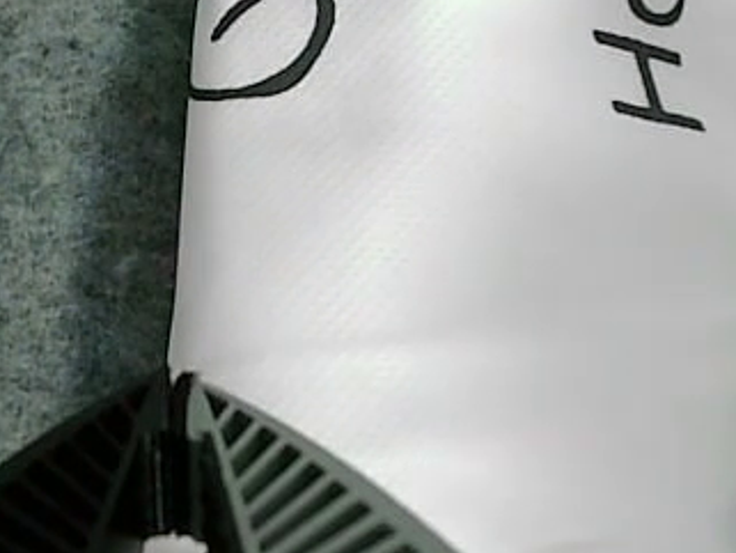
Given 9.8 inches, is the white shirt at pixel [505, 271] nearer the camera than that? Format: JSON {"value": true}
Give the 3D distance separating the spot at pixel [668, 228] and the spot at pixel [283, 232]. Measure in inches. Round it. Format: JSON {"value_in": 3}
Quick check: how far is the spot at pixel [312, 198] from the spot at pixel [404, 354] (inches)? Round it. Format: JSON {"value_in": 1}
